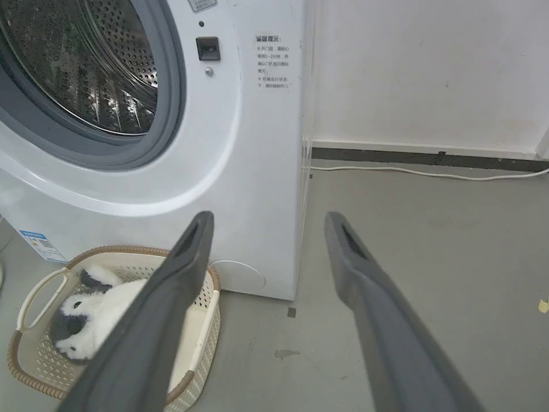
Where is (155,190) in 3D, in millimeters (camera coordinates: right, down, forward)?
(-189, -25, 442)

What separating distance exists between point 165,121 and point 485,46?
74.5cm

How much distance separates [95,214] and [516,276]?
879mm

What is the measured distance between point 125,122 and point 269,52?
0.31m

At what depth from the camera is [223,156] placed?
14.48 inches

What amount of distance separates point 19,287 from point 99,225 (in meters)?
0.38

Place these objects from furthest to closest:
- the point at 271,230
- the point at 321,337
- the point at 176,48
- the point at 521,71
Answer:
the point at 521,71
the point at 321,337
the point at 271,230
the point at 176,48

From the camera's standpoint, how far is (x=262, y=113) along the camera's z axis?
316 mm

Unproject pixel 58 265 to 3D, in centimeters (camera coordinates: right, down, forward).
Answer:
(-55.5, 15.0, 67.8)

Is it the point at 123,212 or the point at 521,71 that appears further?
the point at 521,71

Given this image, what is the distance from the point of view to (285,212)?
1.329 ft

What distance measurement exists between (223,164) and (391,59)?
584 mm

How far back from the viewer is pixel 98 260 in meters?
0.52

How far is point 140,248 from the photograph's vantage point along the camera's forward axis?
514 mm

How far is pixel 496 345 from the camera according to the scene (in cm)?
52.5

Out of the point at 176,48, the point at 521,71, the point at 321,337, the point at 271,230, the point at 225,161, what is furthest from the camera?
the point at 521,71

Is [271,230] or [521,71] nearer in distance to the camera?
[271,230]

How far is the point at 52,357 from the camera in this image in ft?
1.41

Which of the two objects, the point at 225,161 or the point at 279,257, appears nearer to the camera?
the point at 225,161

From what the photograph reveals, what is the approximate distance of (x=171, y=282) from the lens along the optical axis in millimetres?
79

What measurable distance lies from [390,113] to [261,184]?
0.58 metres

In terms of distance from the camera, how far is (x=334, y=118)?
83.8cm

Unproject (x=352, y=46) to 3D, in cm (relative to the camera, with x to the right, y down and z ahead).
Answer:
(19.0, -39.0, 71.9)
